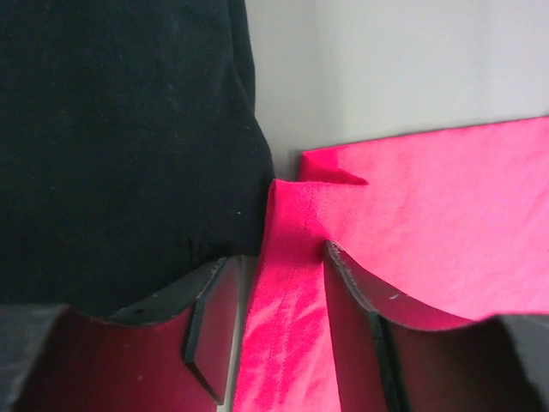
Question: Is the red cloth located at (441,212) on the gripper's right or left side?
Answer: right

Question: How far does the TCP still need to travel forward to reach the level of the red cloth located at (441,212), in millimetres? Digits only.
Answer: 54

